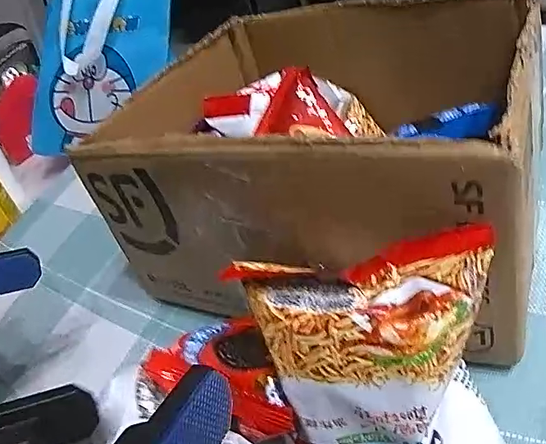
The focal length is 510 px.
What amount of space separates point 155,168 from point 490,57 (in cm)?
20.9

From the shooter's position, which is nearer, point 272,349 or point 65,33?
point 272,349

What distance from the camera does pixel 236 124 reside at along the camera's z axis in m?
0.280

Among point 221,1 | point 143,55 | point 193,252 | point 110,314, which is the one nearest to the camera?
point 193,252

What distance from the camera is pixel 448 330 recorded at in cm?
14.5

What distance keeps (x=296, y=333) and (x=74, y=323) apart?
0.248 metres

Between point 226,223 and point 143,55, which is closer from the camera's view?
point 226,223

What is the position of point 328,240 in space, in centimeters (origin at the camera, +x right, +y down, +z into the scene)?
(2.1, 0.7, 19.2)

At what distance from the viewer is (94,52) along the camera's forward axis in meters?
0.669

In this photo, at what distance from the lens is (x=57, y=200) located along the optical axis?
0.520 m

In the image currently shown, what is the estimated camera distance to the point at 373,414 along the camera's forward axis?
0.526 ft

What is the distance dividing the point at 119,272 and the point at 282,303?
237 millimetres

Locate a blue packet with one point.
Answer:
[447, 121]

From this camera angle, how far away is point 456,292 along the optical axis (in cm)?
14.6

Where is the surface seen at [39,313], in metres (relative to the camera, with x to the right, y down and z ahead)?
(-0.199, 0.071, 0.383)

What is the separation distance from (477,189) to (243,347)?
4.71 inches

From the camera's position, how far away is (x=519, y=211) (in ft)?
0.473

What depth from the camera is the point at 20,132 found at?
920 mm
